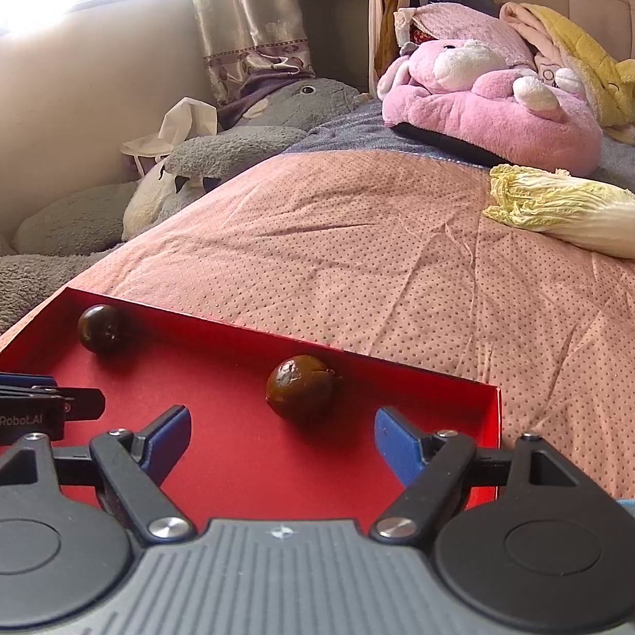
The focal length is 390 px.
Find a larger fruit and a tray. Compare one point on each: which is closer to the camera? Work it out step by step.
Larger fruit: at (301, 390), depth ≈ 20.9 cm
Tray: at (207, 391), depth ≈ 24.6 cm
Comparison: 20.9 < 24.6
Closer: larger fruit
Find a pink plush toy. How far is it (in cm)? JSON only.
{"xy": [490, 113], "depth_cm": 40.6}
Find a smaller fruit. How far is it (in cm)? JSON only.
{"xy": [101, 329], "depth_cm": 25.7}
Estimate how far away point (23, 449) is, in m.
0.073
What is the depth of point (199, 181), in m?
0.802
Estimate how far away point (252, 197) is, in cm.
42.2
